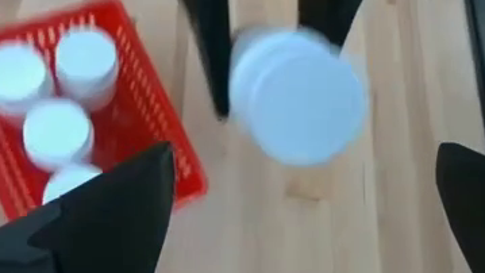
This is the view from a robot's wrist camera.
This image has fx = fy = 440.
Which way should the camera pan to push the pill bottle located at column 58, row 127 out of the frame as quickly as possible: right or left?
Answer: right
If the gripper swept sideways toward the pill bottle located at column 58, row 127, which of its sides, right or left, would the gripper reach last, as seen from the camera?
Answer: left
